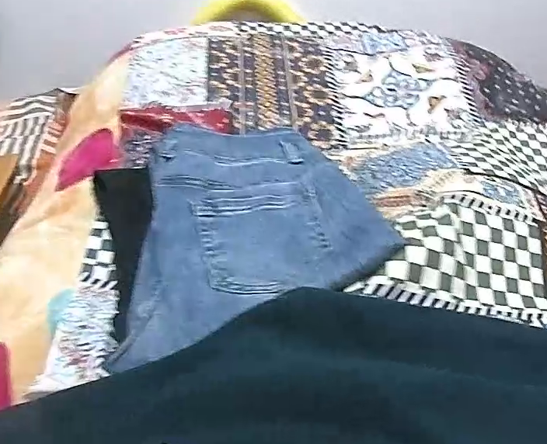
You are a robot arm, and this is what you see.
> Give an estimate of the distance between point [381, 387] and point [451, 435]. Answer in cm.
About 4cm.
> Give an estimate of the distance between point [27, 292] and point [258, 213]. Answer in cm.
About 24cm.
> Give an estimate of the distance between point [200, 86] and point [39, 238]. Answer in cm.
About 32cm.
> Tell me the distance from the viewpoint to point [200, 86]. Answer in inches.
About 27in.
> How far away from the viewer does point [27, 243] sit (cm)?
About 48cm.
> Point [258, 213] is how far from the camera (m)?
About 0.47m.
